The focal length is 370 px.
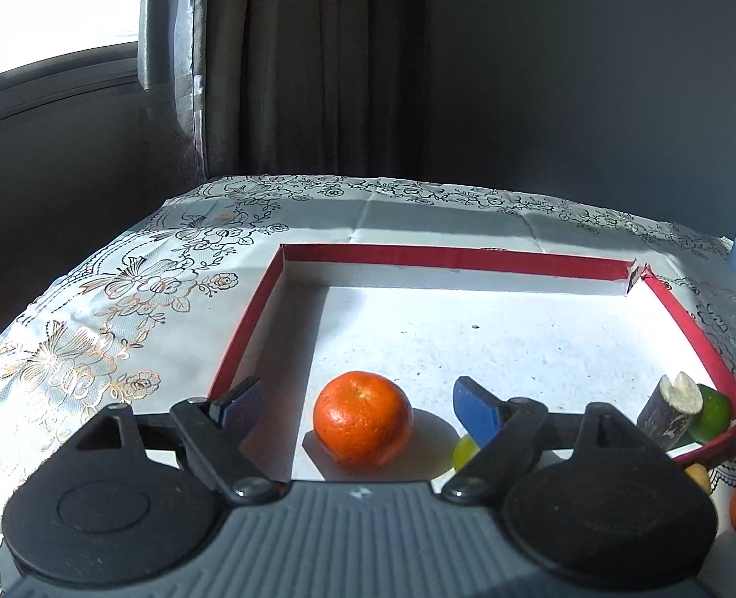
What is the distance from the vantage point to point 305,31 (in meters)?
0.60

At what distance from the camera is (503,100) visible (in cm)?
101.0

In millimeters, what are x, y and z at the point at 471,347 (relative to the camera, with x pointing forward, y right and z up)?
(226, 66, -31)

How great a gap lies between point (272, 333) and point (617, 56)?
127.5 centimetres

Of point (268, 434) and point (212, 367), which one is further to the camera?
point (212, 367)

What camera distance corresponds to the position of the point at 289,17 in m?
0.54

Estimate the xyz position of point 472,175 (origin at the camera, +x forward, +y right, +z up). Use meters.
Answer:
(1.172, 0.359, 0.421)

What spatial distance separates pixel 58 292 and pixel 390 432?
1.097ft

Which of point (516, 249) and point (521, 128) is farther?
point (521, 128)

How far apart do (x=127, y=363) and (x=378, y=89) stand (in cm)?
100.0

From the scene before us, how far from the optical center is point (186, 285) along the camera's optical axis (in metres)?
0.28

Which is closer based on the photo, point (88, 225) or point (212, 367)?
point (212, 367)

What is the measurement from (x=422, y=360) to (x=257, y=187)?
1.284 feet

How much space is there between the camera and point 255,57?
1.735 ft

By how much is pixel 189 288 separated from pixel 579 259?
0.32 metres

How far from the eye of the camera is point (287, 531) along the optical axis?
4.9 cm

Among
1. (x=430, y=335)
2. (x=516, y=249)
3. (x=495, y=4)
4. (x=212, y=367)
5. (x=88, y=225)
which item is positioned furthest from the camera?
(x=495, y=4)

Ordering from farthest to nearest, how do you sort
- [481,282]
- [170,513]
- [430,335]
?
[481,282] > [430,335] > [170,513]

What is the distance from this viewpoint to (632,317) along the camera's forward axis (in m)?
0.25

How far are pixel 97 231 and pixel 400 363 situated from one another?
0.67m

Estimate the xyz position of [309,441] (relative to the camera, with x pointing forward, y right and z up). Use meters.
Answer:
(0.166, -0.028, -0.069)

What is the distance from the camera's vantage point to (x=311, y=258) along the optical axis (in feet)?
0.89

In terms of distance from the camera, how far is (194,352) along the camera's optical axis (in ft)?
0.70
